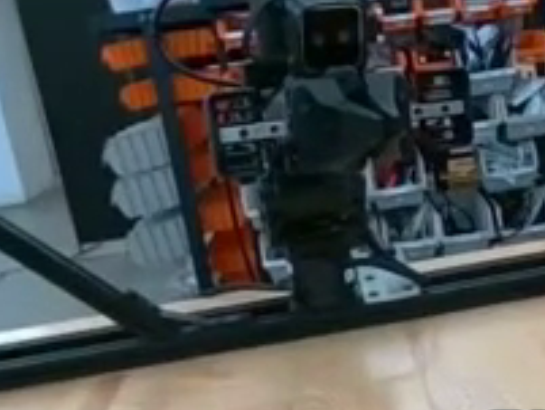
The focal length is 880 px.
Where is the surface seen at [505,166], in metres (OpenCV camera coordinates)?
(0.634, -0.105, 2.336)

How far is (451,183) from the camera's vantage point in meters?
2.412

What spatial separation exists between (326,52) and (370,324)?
254 millimetres

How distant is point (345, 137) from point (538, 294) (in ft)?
0.960

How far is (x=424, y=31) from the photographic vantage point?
90.71 inches

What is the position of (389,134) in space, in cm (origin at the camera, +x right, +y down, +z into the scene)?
(7.4, -4.3, 54.8)

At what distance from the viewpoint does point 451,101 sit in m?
2.303

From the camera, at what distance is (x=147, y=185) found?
2.947 meters

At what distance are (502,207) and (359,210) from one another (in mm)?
1714

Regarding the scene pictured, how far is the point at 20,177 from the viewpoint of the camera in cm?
529.6

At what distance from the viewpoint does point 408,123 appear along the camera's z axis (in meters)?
0.586

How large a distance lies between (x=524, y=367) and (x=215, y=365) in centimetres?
26.3

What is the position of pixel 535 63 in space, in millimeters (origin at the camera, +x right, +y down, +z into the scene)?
(696, -374, 2282)

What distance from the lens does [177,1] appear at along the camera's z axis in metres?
2.594

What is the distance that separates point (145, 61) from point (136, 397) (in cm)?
215.5

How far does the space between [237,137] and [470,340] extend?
244mm

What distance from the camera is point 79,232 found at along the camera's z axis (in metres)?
5.012

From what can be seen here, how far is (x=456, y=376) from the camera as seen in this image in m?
0.610
